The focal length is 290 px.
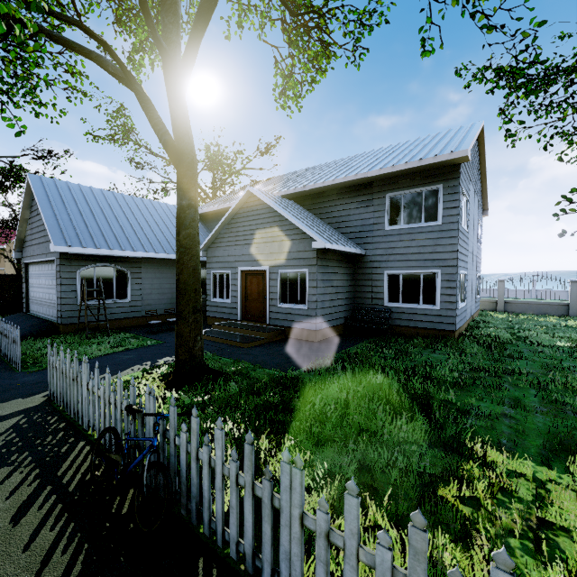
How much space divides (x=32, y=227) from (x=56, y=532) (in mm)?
14951

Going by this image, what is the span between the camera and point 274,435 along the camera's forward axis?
4113 millimetres

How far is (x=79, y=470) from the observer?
3.54 meters

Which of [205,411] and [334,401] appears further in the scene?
[334,401]

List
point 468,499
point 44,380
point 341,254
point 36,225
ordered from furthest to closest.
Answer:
point 36,225
point 341,254
point 44,380
point 468,499

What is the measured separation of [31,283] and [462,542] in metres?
18.3

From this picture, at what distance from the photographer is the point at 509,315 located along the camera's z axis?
54.5 ft

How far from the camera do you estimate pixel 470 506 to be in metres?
2.90

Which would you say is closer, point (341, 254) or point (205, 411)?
point (205, 411)

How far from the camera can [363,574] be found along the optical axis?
2211mm

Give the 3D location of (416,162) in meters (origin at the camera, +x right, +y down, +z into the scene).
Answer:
(4.48, -4.38, 10.05)

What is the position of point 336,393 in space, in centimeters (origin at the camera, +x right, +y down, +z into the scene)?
(89, 195, 534)

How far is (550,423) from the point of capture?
442cm

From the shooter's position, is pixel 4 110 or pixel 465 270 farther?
pixel 465 270

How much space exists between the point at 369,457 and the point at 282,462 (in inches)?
76.5

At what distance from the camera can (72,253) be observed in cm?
1116

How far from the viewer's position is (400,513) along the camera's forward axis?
274 cm

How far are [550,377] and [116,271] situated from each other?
14.8m

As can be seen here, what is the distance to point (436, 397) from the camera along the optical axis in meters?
5.14

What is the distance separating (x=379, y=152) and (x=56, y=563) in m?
16.6

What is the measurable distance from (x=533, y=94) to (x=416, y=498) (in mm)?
6915

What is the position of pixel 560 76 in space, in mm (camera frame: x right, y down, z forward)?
(5443, -4252, 5777)

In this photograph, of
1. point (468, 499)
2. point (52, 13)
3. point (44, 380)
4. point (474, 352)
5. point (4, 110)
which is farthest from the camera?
point (474, 352)
